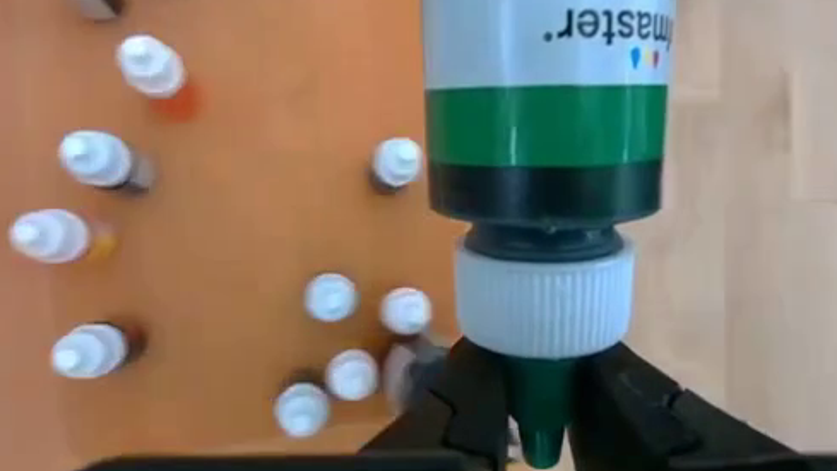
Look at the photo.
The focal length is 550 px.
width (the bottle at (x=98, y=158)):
0.7 in
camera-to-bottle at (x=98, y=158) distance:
7.0 in
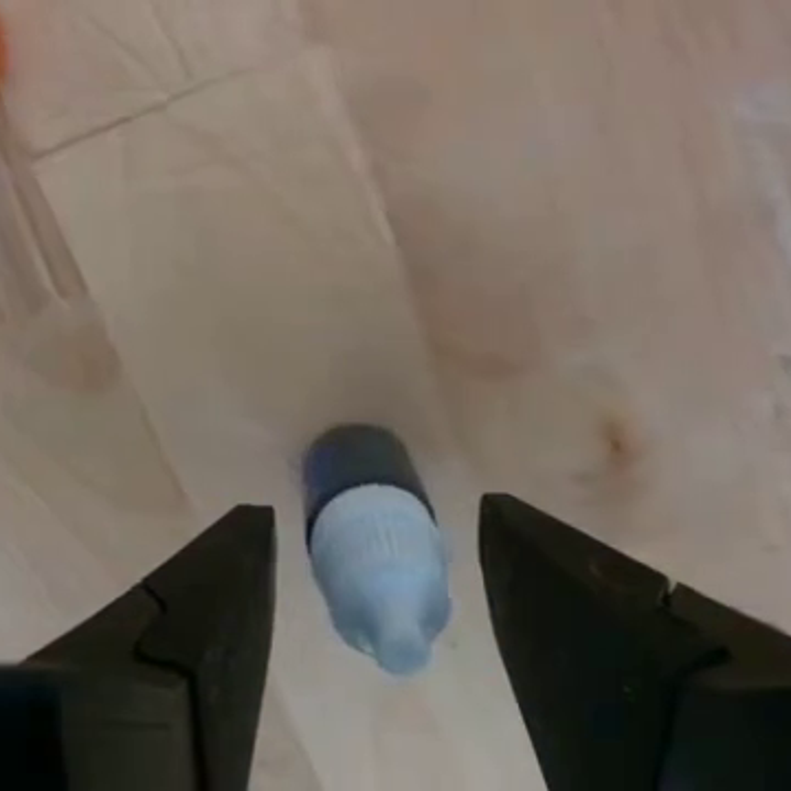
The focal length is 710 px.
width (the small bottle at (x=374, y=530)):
0.7 in
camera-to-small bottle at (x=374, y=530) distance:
3.8 in
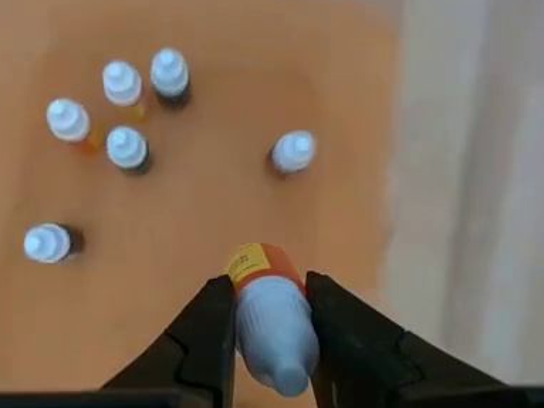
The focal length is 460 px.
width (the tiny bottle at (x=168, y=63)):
0.6 in
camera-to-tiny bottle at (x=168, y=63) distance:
8.2 in
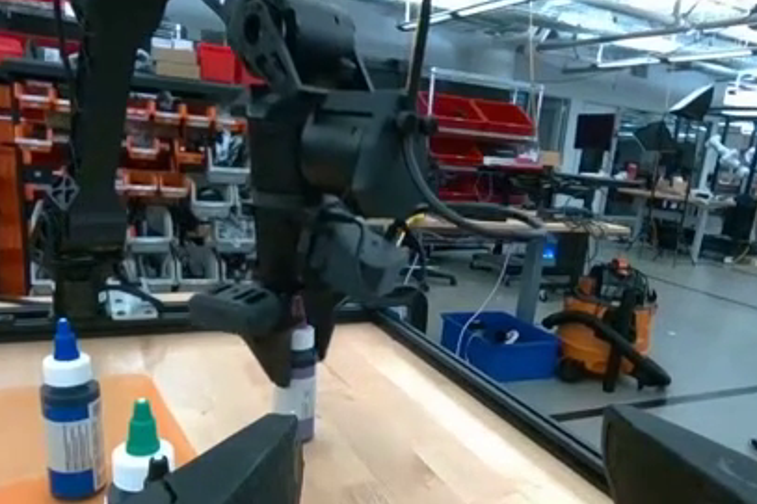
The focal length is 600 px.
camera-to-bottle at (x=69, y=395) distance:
14.5 in
